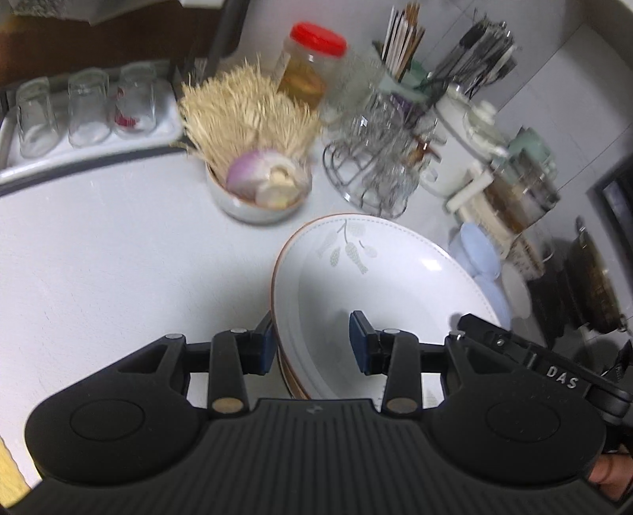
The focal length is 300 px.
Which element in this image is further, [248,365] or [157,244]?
[157,244]

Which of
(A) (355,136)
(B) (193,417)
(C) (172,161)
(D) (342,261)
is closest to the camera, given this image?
(B) (193,417)

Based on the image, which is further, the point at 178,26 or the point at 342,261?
the point at 178,26

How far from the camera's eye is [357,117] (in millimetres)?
415

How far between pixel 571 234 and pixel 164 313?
127.7 centimetres

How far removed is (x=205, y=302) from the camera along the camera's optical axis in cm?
26.6

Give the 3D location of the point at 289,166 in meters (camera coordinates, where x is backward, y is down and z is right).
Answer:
(-0.267, -0.077, -0.024)

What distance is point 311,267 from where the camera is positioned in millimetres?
186

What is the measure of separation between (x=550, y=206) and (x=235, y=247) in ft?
2.083

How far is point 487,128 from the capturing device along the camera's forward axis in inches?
18.44

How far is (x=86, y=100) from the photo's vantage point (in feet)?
0.791

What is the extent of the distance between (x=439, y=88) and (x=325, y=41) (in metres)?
0.323

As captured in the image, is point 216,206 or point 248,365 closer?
point 248,365

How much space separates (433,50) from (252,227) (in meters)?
0.600

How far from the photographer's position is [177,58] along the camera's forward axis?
281 millimetres

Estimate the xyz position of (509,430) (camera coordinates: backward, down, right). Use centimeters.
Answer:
(-4.5, 3.8, 4.1)

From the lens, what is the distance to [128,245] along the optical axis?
253mm

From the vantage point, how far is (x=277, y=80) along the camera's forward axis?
41.2 cm

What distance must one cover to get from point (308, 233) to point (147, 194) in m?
0.216

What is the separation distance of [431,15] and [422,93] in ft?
0.630

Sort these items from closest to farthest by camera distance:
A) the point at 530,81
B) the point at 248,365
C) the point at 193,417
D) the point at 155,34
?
the point at 193,417 → the point at 248,365 → the point at 155,34 → the point at 530,81

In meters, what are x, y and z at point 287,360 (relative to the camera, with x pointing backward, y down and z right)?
(-0.133, 0.052, -0.014)

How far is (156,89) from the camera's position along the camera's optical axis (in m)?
0.289
